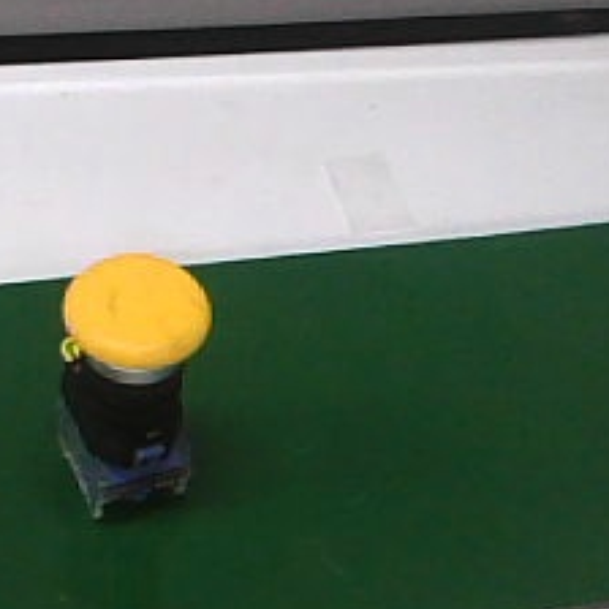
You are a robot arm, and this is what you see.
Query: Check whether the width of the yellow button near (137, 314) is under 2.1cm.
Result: nope
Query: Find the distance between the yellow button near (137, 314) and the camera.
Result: about 33.2cm
